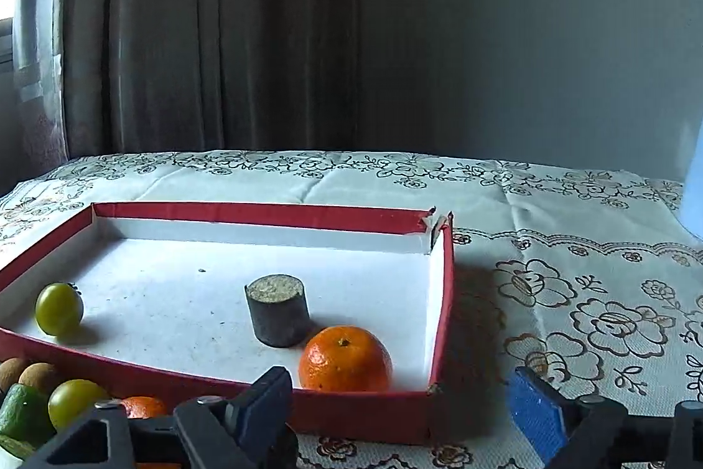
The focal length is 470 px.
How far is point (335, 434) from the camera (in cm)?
19.7
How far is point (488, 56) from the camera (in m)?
1.060
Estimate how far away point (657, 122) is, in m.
0.907
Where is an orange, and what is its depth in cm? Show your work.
Position in the image: (344, 359)
Edges: (300, 359), (389, 359)
Span in pixels = 389 - 300 = 89 px
True span ≈ 4.1 cm
Distance from the camera = focal length * true span / span in pixels = 470 * 4.1 / 89 = 21.7 cm
